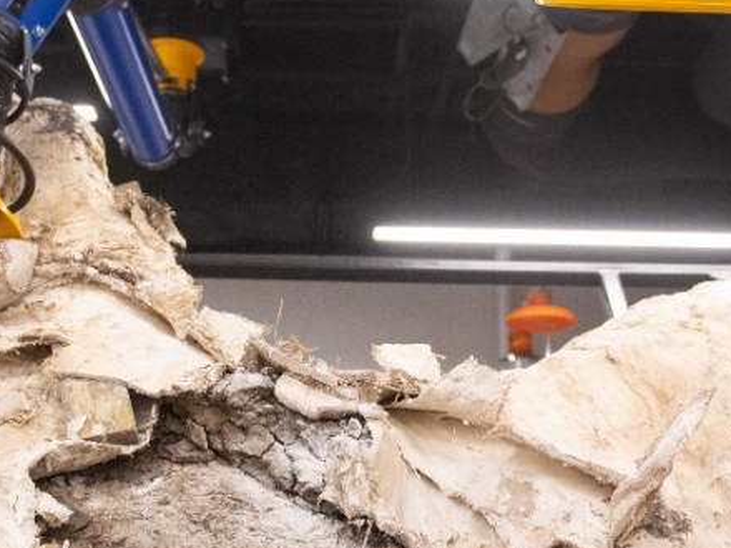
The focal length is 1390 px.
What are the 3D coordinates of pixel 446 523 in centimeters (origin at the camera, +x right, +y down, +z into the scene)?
(11, 36, 199)

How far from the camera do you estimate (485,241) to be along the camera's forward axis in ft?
25.5

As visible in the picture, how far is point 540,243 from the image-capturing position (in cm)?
781

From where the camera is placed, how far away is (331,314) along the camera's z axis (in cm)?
435

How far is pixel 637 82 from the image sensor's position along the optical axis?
283 inches

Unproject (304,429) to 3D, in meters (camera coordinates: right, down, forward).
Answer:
(-0.09, 0.23, 2.10)

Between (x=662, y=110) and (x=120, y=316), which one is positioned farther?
(x=662, y=110)

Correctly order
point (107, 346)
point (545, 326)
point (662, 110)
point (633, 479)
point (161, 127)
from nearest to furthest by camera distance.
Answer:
point (633, 479), point (107, 346), point (161, 127), point (545, 326), point (662, 110)

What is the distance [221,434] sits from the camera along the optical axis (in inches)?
82.6

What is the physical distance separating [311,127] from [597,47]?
2.18 meters

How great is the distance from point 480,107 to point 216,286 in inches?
122

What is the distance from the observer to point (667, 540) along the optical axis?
2029 millimetres

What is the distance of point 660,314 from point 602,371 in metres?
0.20

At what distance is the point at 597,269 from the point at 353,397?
163 centimetres

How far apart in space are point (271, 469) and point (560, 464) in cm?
44

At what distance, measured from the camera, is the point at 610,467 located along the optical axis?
7.08ft

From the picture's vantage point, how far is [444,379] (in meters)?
2.15

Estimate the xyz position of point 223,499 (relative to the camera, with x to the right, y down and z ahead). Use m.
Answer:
(-0.21, 0.32, 1.99)

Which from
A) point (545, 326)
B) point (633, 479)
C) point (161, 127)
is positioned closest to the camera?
point (633, 479)

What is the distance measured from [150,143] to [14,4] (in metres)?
0.98

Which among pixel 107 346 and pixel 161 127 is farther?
pixel 161 127

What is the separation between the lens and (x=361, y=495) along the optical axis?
1942 millimetres

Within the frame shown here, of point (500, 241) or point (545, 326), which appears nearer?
point (545, 326)
